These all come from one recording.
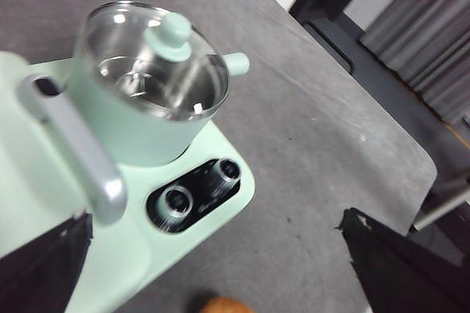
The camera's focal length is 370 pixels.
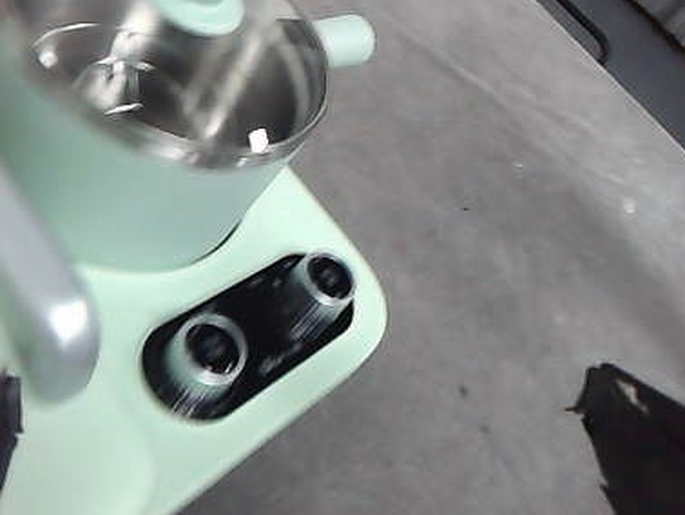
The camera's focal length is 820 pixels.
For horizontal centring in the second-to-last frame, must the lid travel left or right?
Right.
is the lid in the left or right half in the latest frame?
Left.
